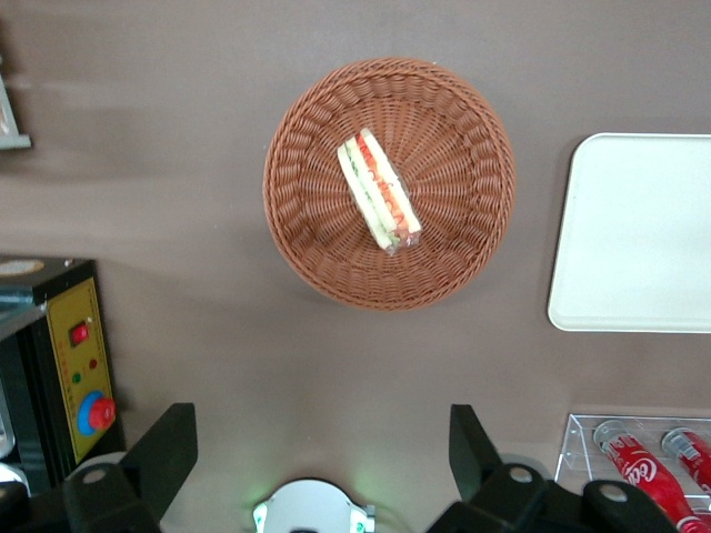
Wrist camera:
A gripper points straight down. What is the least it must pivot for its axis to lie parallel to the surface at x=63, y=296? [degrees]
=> 2°
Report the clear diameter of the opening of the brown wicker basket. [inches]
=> 10.8 inches
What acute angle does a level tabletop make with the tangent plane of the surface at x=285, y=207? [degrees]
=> 60°
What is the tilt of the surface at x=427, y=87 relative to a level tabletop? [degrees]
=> 66°
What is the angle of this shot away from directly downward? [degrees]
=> 17°
